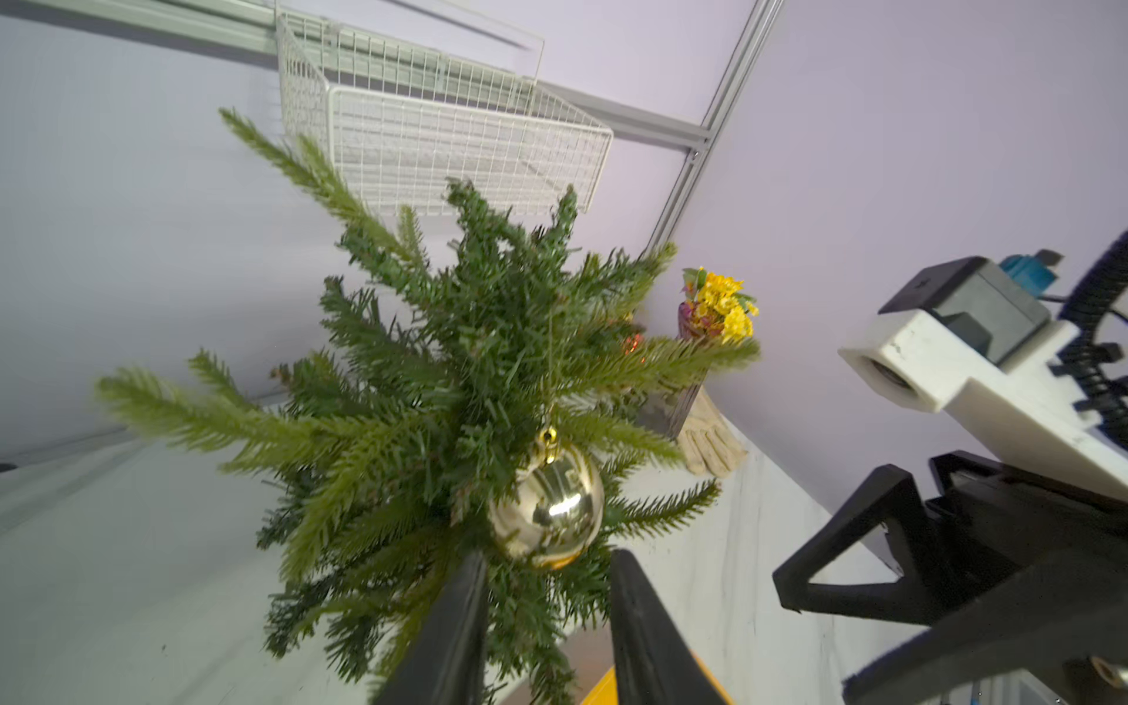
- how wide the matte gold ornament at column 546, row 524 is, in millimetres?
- 45 mm.
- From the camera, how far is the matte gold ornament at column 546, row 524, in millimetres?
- 175 mm.
